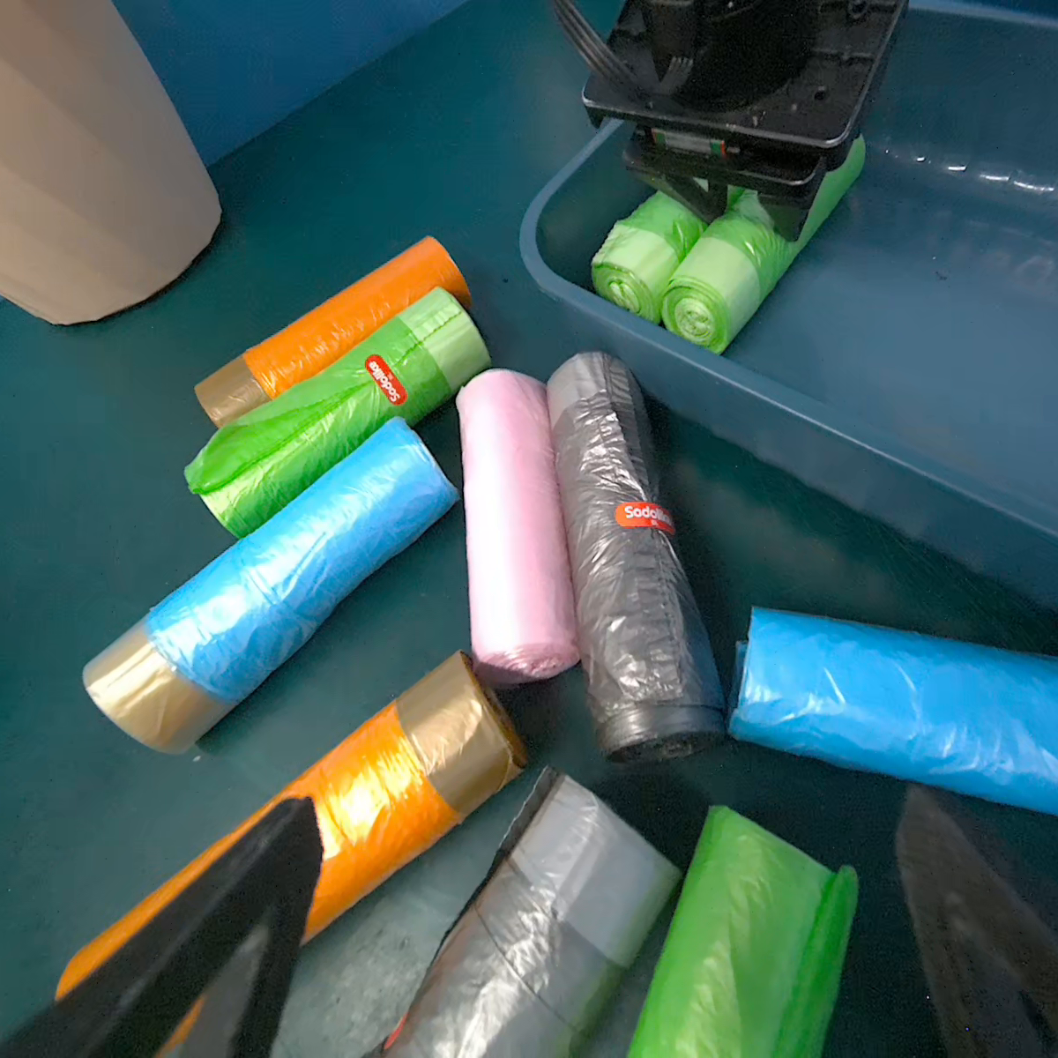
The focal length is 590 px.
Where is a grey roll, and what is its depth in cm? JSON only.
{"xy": [658, 707], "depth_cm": 19.1}
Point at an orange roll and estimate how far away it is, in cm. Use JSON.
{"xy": [329, 332], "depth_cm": 32.0}
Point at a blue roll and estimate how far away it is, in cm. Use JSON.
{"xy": [246, 611], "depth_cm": 24.1}
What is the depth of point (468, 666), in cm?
21.2
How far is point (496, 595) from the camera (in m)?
0.229
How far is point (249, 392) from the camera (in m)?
0.307
